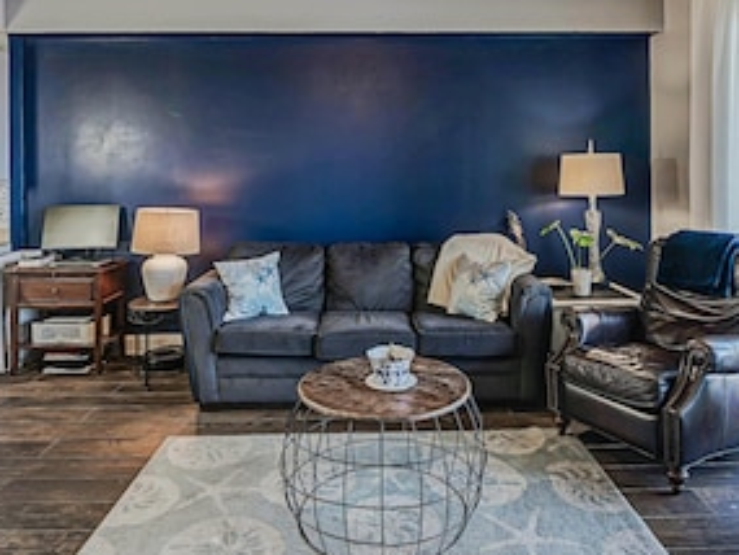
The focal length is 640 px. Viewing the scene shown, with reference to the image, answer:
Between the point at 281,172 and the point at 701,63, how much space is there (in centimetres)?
294

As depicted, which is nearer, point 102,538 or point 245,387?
point 102,538

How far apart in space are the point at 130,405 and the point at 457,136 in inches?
110

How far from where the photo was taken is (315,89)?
4.61 meters

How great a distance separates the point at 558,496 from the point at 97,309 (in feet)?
10.4

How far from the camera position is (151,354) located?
15.7 ft

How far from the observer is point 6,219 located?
15.8ft

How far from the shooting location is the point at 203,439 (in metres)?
3.50

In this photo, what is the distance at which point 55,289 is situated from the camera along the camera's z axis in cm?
445

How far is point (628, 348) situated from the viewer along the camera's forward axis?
3.27 meters

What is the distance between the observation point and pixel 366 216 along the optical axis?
477 centimetres

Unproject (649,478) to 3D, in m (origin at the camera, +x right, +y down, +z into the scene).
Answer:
(1.26, 0.86, 2.99)

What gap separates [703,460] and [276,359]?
2243mm

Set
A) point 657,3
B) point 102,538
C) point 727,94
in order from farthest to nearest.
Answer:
point 657,3 > point 727,94 > point 102,538

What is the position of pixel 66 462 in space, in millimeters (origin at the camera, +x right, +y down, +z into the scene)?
(-1421, 831, 3287)

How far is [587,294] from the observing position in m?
4.02

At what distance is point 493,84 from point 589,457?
2659mm

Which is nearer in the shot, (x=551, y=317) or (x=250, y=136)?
(x=551, y=317)

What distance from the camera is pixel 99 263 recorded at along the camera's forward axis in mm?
4608

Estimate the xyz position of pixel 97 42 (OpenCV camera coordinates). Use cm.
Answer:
(-201, -177, 461)

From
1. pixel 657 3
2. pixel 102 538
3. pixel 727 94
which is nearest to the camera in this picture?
pixel 102 538

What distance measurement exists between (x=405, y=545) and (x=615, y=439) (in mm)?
1275

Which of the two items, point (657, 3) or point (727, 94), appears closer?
point (727, 94)
